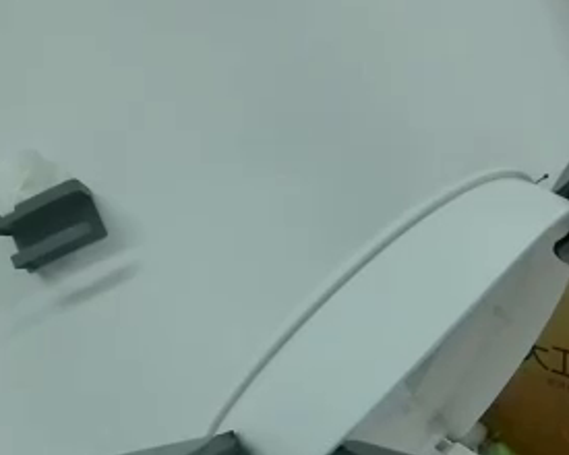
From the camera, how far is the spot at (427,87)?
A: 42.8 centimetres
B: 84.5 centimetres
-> B
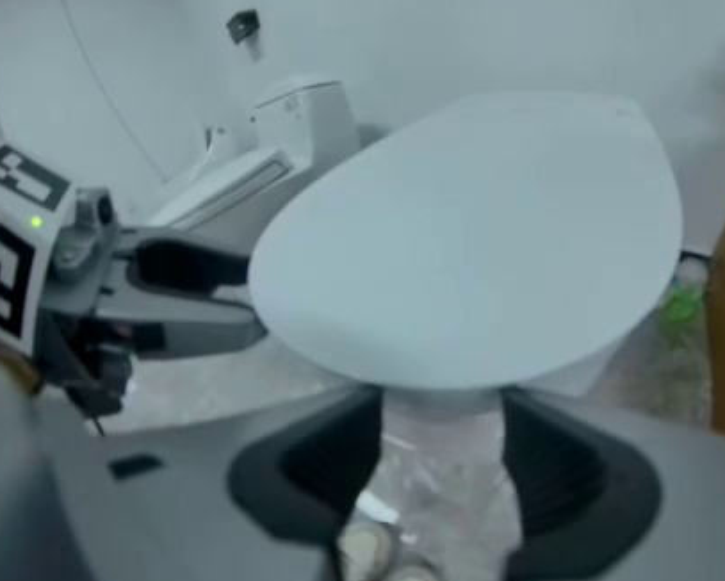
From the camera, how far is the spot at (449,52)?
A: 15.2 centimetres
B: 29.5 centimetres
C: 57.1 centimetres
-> C
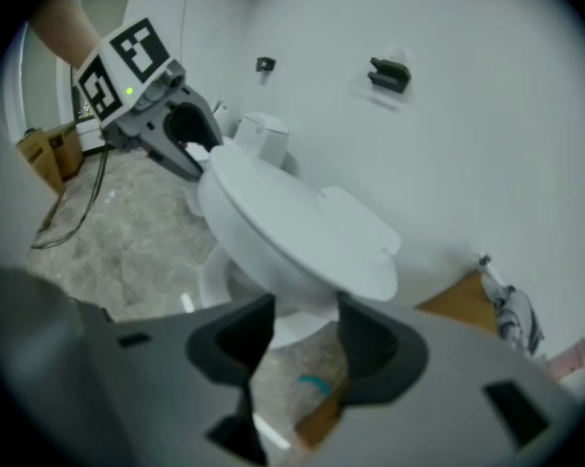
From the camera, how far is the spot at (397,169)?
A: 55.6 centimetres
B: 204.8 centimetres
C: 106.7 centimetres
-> A
